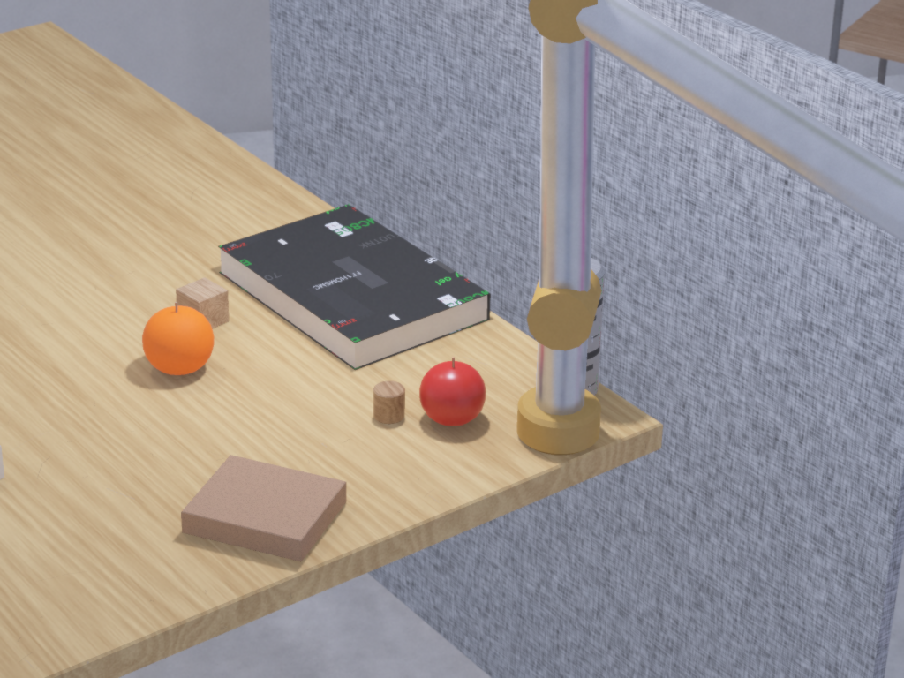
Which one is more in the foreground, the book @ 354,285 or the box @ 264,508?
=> The box.
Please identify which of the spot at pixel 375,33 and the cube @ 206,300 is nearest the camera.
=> The cube @ 206,300.
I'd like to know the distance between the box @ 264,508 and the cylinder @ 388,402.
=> About 0.6 ft.
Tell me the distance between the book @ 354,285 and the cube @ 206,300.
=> About 0.5 ft.
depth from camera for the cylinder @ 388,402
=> About 6.5 ft.
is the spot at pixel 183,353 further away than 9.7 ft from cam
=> No.
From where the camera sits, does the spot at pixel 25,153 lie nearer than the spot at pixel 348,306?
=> No.
